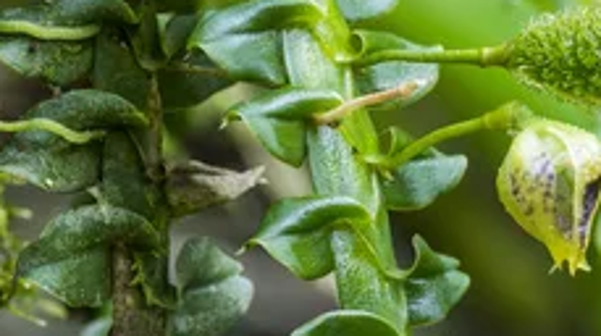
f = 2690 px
Along the camera's viewing axis, the thin green stem near (x=442, y=56) is 21.6 cm out.
The camera's distance to the point at (x=334, y=185) comes out to 21.7 cm.
The straight-line distance between the point at (x=119, y=129) and the thin green stem near (x=442, y=56) is 3.0 cm.
The point at (x=119, y=129) has a depth from the camera of 22.6 cm.
